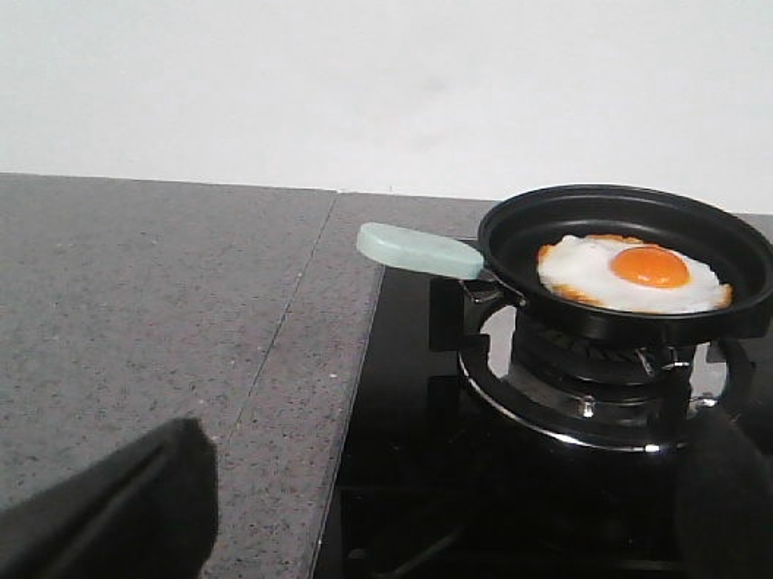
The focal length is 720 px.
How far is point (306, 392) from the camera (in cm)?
41.6
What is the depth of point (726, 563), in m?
0.093
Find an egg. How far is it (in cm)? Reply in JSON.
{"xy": [612, 272], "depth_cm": 40.2}
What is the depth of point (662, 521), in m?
0.342
